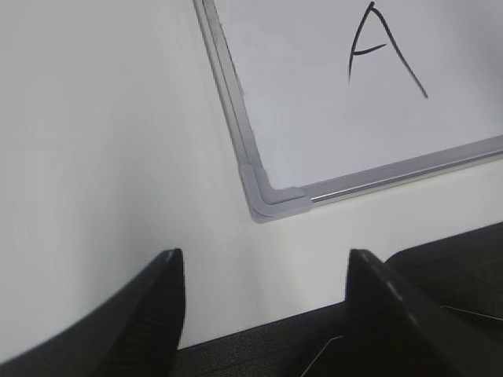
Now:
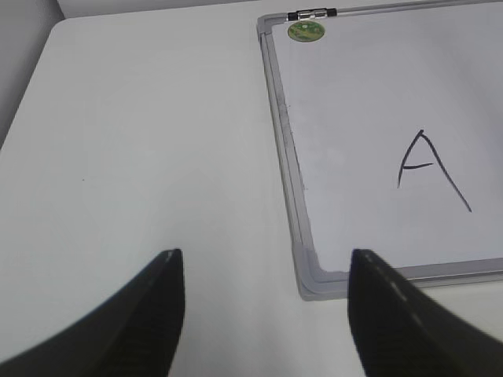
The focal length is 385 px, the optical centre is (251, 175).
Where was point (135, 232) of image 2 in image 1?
[50, 174]
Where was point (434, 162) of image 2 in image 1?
[387, 43]
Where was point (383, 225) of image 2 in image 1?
[334, 127]
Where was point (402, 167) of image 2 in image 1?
[353, 53]
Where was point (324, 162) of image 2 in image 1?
[263, 58]
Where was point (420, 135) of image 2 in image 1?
[371, 9]
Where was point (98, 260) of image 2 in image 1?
[13, 215]
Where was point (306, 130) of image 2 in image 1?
[237, 17]
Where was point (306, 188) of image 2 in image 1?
[245, 93]
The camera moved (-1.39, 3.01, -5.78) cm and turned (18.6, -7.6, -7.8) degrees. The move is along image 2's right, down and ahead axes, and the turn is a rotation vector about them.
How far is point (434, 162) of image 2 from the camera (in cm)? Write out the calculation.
Same point in image 1: (387, 43)
Lens distortion: small
With the camera's turn undone = (387, 43) rotated by (-18.6, 7.6, 7.8) degrees = (448, 192)
Shift in y = 192 - 162 = 30 px
Pixels from centre = 192 - 175 = 17 px
Depth = (focal length × move down - pixels from centre × move ahead) / shift = (385 × 3.01 - 17 × (-5.78)) / 30 = (1158.85 - (-98.26)) / 30 = 1257.11 / 30 = 41.9 cm
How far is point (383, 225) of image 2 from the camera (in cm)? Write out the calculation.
Same point in image 1: (334, 127)
Lens distortion: small
With the camera's turn undone = (334, 127) rotated by (-18.6, 7.6, 7.8) degrees = (389, 270)
Shift in y = 270 - 225 = 45 px
Pixels from centre = 270 - 175 = 95 px
Depth = (focal length × move down - pixels from centre × move ahead) / shift = (385 × 3.01 - 95 × (-5.78)) / 45 = (1158.85 - (-549.1)) / 45 = 1707.95 / 45 = 38.0 cm
